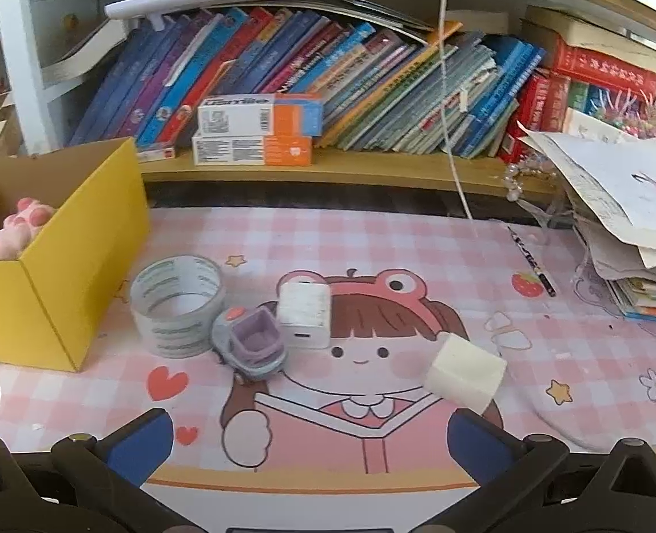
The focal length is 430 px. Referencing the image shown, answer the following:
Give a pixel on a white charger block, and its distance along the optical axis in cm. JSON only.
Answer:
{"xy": [303, 307], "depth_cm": 33.6}

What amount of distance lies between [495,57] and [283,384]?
49.5 centimetres

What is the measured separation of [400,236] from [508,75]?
27.7 centimetres

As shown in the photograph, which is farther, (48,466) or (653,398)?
(653,398)

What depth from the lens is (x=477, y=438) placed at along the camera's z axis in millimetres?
106

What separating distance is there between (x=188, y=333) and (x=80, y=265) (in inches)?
4.30

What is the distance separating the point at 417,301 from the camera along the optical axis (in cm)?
38.8

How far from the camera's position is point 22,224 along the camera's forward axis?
0.35 meters

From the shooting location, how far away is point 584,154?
0.39 m

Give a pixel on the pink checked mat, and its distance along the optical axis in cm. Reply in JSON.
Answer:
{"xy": [580, 330], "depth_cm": 36.5}

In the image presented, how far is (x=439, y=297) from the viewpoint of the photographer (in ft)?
1.29

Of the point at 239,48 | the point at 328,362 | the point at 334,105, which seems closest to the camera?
the point at 328,362

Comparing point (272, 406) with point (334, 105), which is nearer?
point (272, 406)

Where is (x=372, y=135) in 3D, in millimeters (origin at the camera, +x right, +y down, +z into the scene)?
(58, -172, 540)

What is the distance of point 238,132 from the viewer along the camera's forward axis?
1.581 ft

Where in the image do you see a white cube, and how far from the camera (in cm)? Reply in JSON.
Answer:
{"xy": [465, 373], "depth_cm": 28.8}

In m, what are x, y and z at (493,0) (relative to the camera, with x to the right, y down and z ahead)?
(0.261, -0.424, 0.540)

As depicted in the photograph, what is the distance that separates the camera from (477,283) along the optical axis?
41.2 cm

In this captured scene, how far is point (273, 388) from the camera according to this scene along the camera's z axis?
0.995 ft

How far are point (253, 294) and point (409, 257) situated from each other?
0.17 metres
